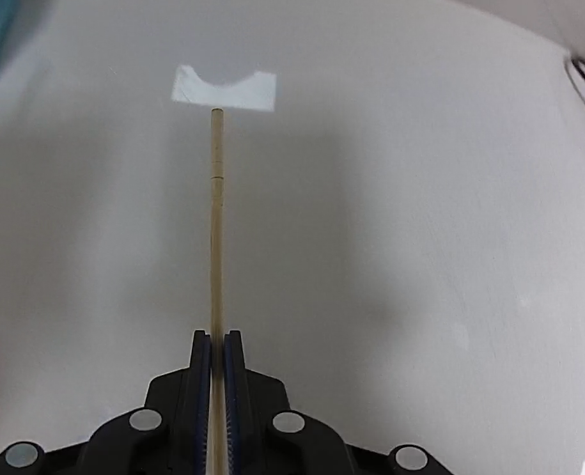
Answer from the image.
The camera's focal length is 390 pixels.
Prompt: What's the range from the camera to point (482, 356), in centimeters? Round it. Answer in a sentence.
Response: In camera coordinates, point (482, 356) has a depth of 20 centimeters.

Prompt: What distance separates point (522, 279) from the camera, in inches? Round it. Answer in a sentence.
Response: The estimated depth of point (522, 279) from the camera is 8 inches.

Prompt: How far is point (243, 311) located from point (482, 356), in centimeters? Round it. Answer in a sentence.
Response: Point (243, 311) and point (482, 356) sit about 14 centimeters from each other.

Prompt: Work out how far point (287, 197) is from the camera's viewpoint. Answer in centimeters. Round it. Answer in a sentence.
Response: Measured from the camera, point (287, 197) is 21 centimeters away.

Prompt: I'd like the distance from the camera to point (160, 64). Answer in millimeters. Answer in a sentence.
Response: Seen from the camera, point (160, 64) lies at a depth of 222 millimeters.

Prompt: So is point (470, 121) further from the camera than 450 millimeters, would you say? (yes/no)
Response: No.

